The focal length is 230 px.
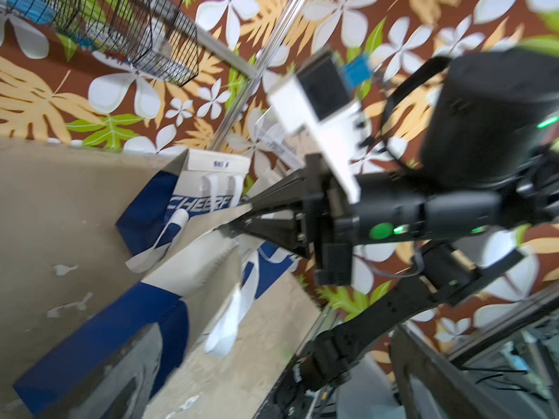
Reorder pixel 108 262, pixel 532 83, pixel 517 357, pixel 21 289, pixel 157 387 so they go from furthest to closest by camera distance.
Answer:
1. pixel 517 357
2. pixel 108 262
3. pixel 21 289
4. pixel 157 387
5. pixel 532 83

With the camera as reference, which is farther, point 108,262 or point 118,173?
point 118,173

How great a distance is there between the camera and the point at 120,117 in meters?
0.66

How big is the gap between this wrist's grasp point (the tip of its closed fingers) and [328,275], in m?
0.09

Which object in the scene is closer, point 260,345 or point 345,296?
point 260,345

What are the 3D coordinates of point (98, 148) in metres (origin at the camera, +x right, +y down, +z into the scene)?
(-0.523, -0.166, 0.672)

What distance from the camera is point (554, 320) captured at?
530 mm

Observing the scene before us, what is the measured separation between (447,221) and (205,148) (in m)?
0.96

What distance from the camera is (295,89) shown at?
0.13 m

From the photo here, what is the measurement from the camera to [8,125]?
0.51 metres

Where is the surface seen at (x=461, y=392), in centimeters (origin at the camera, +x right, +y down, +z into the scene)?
(4.8, 4.6, 6.4)

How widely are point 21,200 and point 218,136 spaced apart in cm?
64.8

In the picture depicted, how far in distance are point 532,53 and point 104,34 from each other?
2.212 feet

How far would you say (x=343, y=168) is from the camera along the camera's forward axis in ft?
0.53

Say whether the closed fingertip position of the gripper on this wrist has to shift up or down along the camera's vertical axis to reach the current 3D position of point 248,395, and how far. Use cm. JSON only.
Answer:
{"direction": "down", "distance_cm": 27.8}

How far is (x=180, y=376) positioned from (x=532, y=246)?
2.629ft

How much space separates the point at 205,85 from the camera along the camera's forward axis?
77.9cm

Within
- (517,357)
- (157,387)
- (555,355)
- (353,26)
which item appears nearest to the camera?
(157,387)

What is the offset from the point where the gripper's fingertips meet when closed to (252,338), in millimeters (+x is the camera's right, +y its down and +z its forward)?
(-61, 224, 439)

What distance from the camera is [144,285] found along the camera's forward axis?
215 millimetres

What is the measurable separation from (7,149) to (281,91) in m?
0.66

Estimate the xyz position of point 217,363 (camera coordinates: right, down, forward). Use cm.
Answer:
(-11.7, 27.3, 44.9)

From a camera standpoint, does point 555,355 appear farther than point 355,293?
No

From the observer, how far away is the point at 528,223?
0.18m

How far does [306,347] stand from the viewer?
568 millimetres

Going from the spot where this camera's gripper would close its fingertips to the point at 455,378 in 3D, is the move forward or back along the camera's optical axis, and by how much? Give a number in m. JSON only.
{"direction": "back", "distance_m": 0.028}

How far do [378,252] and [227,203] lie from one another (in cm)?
48.1
